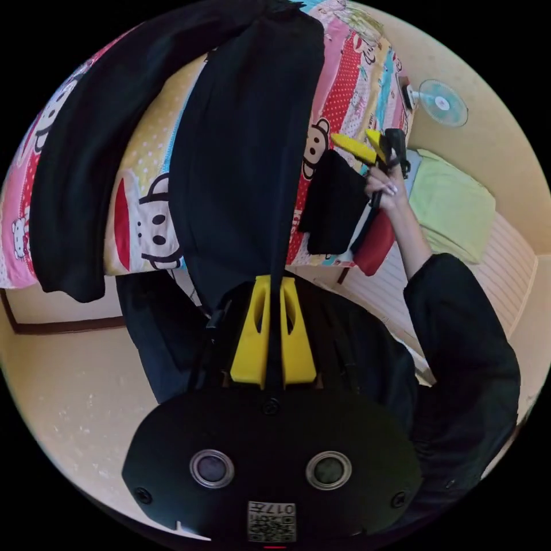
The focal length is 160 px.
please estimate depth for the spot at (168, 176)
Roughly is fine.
It's roughly 0.19 meters from the lens.

